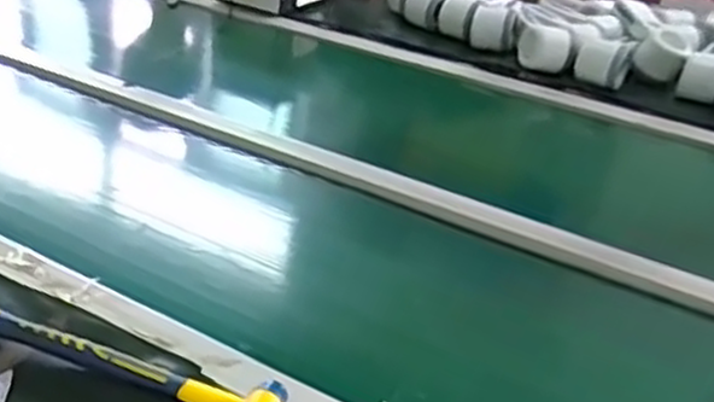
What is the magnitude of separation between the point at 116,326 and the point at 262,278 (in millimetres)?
144

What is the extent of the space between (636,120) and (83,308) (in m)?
0.758

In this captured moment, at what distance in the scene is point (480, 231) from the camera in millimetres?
901

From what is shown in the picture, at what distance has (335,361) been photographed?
0.675 metres

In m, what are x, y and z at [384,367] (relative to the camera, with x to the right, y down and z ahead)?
(0.020, 0.128, 0.687)

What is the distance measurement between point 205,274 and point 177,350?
0.372 ft

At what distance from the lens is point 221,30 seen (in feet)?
4.499

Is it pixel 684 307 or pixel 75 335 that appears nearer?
pixel 75 335

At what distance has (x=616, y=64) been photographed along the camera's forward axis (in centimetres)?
119.1

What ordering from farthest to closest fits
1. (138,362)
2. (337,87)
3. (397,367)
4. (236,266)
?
(337,87)
(236,266)
(397,367)
(138,362)

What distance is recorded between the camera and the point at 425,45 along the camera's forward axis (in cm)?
134.3

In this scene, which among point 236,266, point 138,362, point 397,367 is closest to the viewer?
point 138,362

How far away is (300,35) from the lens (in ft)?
4.532

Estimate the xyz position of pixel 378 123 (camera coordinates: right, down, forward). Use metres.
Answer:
(0.040, -0.162, 1.939)

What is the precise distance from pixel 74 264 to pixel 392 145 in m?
1.289

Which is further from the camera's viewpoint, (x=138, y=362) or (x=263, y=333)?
(x=263, y=333)

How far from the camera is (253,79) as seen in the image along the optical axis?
4.705 ft

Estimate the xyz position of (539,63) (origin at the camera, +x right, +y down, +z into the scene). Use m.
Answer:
(0.230, -0.176, 1.222)

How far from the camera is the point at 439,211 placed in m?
0.906

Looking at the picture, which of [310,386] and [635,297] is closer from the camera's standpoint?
[310,386]

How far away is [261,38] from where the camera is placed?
1.388 metres

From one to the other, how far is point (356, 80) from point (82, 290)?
1205 mm

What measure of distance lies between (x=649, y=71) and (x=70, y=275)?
0.842 meters
